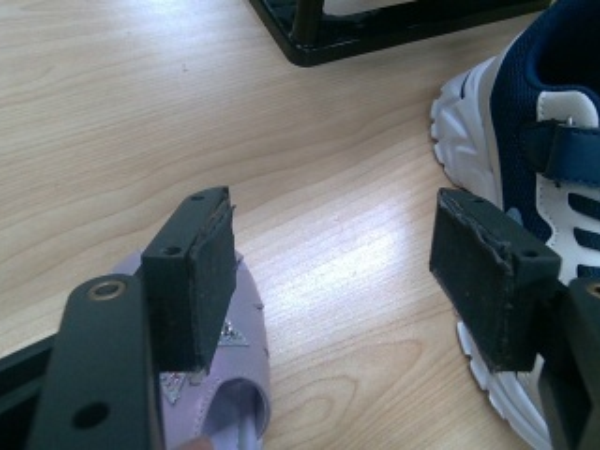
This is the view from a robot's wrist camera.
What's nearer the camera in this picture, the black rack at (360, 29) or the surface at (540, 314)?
The surface at (540, 314).
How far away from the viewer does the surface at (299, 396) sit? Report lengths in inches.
6.8 in.
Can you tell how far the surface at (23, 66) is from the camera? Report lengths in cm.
24.3 cm.
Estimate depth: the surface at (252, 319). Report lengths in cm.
15.1 cm.
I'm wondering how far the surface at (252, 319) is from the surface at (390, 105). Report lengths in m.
0.177 m.
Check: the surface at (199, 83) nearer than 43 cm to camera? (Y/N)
Y.
